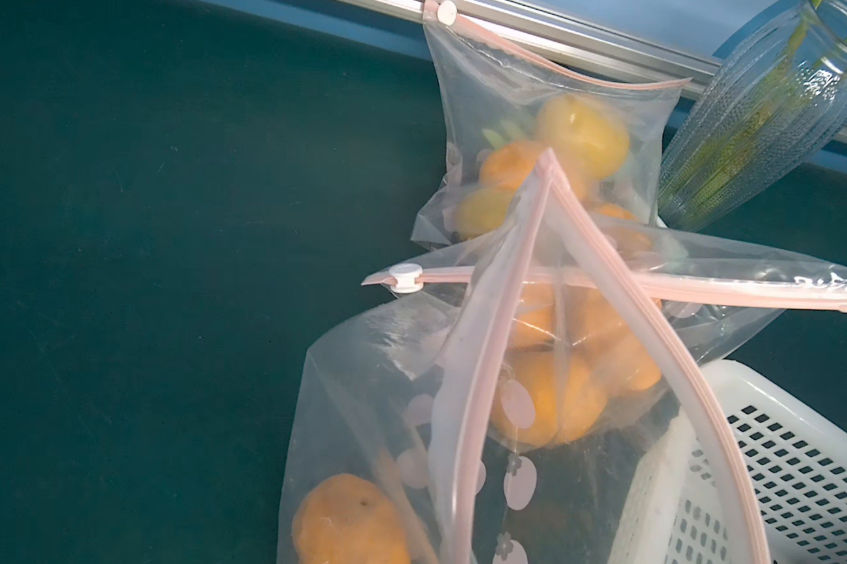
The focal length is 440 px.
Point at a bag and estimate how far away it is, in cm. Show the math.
Location: (523, 105)
Edge pixels: (446, 124), (662, 134)
Apparent size = √((662 − 446)² + (134 − 124)²) = 216 px
Actual size ≈ 18.5 cm
Depth = focal length × actual size ÷ apparent size = 440 × 18.5 ÷ 216 = 37.7 cm
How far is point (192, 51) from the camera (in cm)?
36.1
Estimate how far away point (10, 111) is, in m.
0.303
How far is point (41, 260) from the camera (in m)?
0.275
